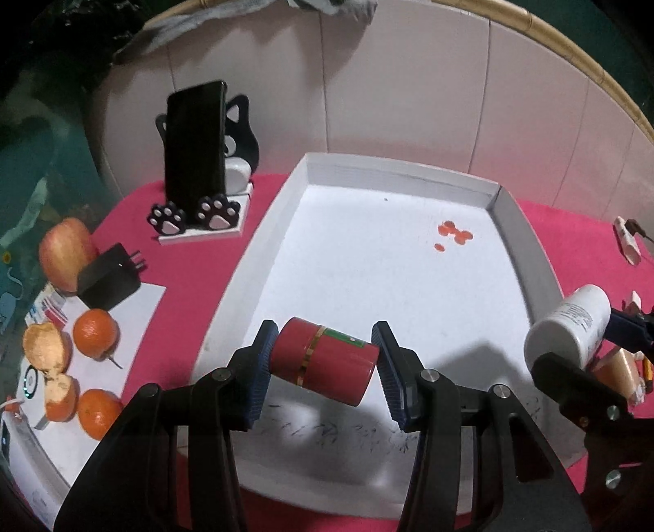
Depth-wise, which is further back, point (x=309, y=424) or point (x=398, y=187)?
=> point (x=398, y=187)
So how far away from us is point (x=406, y=233) in this picture? Measure in centimeters. Digits only.
=> 24.0
Point (x=219, y=170) is how far from the camera? Measure in centimeters. Digits only.
=> 22.6
Which is closer: point (x=411, y=80), point (x=471, y=329)?
=> point (x=471, y=329)
In this picture, how far from the camera is point (x=481, y=96)? Measure in centimeters. Digits only.
=> 20.7
Estimate, in the real 3D scene, the distance from point (x=398, y=187) to point (x=411, y=80). Measure in centimeters. Digits only.
=> 13.5
